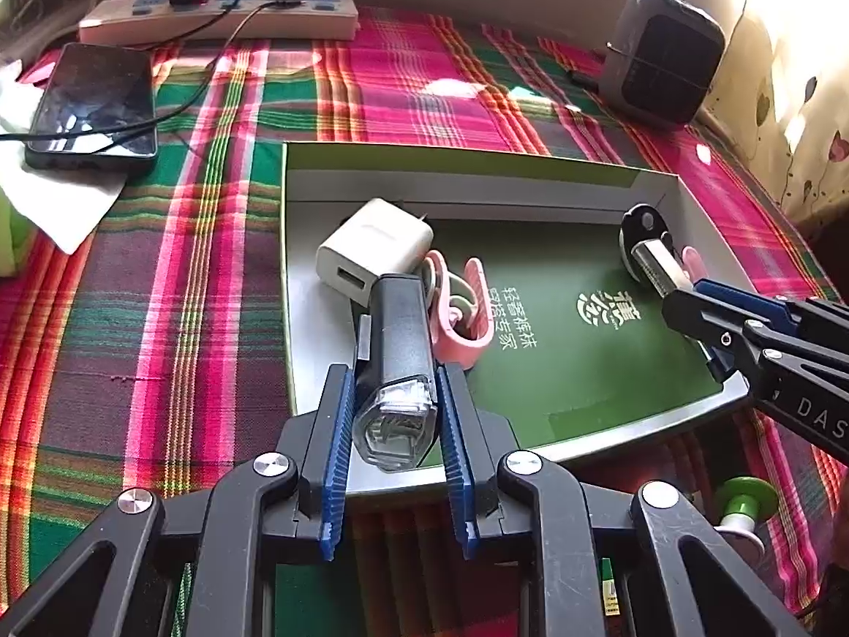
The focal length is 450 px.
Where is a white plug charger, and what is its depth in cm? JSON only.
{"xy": [363, 251], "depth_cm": 17.1}
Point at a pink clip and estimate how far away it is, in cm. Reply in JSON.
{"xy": [450, 314], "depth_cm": 16.4}
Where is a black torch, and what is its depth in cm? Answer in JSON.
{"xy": [396, 347], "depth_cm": 13.0}
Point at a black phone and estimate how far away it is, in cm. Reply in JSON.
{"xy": [96, 107], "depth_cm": 21.0}
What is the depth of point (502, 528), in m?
0.066
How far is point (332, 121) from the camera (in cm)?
26.4
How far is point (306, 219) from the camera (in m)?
0.204
